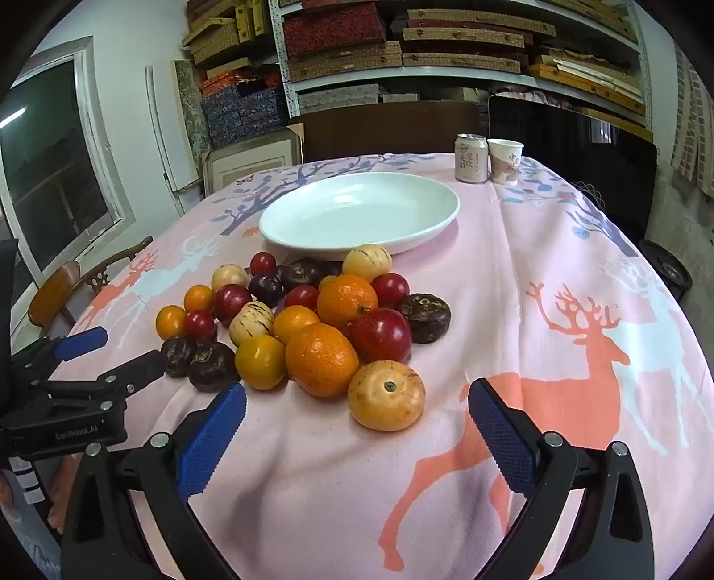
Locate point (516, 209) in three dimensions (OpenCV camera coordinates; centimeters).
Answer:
(23.6, -14.3, 34.3)

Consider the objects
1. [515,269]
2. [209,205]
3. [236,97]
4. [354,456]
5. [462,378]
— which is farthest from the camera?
[236,97]

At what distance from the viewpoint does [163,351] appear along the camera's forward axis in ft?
0.651

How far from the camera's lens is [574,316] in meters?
0.187

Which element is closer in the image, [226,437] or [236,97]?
[226,437]

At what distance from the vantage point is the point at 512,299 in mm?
213

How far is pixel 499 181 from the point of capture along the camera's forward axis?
1.442 feet

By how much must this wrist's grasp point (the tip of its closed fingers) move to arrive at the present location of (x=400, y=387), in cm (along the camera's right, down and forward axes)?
(2.2, 0.9, 1.7)

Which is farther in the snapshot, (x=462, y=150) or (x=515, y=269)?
(x=462, y=150)

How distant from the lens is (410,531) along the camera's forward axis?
101 mm

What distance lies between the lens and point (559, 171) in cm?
86.4

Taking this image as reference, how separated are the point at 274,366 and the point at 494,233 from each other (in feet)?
0.949

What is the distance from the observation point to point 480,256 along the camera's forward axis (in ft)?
0.886

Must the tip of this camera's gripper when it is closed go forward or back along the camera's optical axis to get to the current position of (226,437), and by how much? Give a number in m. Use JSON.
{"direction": "back", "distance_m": 0.042}

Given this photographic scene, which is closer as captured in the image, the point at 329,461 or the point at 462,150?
the point at 329,461

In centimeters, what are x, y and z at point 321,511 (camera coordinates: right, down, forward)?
(-2.0, 10.9, 11.4)

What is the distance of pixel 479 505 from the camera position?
103 millimetres

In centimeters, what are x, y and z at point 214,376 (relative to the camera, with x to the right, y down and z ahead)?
(-10.6, 5.3, 17.8)

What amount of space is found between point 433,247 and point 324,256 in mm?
122

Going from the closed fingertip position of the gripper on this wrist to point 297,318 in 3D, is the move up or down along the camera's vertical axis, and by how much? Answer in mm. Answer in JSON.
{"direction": "up", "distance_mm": 27}

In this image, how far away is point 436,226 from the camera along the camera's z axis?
255mm

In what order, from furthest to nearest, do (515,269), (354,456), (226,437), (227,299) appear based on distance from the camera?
1. (515,269)
2. (227,299)
3. (354,456)
4. (226,437)

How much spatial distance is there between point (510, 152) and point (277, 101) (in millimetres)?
1289

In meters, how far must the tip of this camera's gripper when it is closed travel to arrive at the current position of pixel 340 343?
0.036

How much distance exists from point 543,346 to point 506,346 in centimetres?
3.4

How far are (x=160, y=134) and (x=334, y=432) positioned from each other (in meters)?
1.653

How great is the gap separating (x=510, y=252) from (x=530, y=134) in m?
1.006
